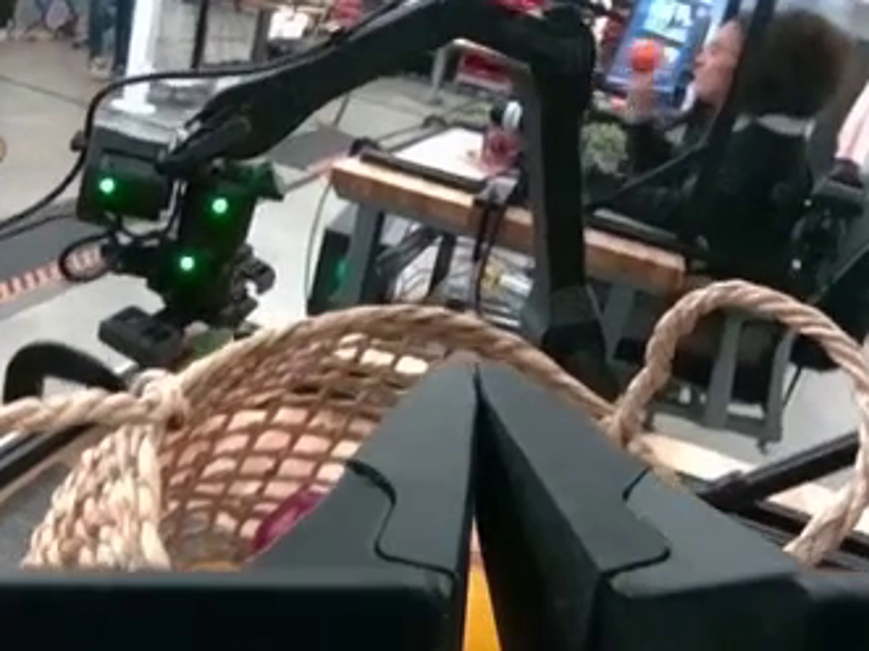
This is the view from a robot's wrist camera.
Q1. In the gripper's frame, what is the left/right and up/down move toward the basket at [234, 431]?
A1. 11.4cm left, 21.7cm down.

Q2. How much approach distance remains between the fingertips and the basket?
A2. 34.3cm.

